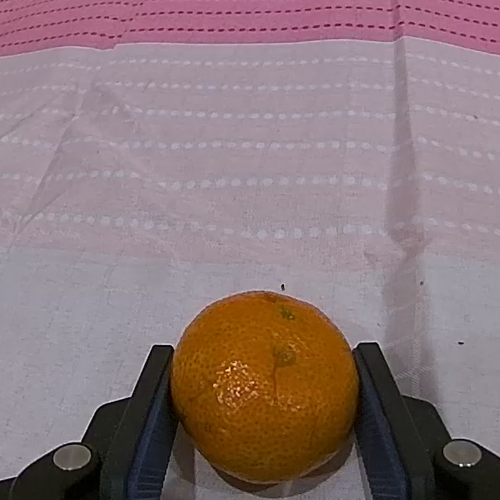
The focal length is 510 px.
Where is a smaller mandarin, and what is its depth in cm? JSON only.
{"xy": [263, 376], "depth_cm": 9.3}
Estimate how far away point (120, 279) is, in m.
0.151
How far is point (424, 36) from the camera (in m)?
0.222
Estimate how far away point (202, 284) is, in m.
0.146
